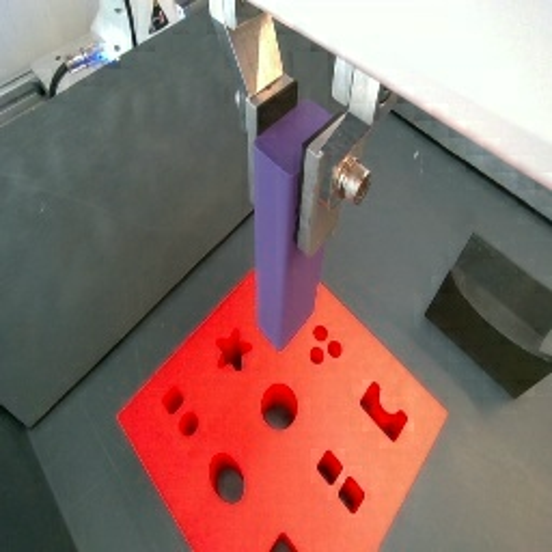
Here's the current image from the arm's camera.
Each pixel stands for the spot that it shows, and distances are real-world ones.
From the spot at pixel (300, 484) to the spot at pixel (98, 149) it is 33.7 cm.
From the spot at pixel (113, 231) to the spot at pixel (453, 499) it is 43.1 cm.
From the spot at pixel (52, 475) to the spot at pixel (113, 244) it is 19.5 cm.
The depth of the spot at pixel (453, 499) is 34.2 cm.
